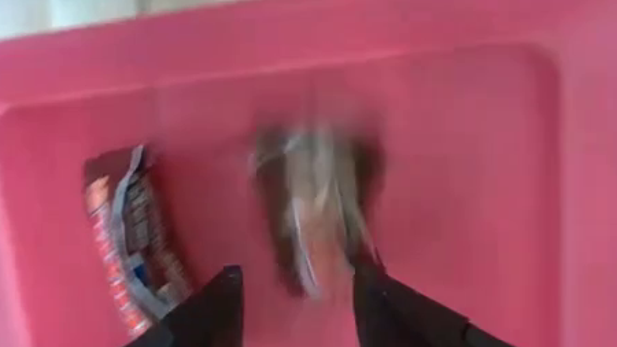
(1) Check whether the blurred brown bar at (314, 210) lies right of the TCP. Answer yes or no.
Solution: Yes
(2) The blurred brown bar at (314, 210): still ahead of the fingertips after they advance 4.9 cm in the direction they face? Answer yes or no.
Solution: Yes
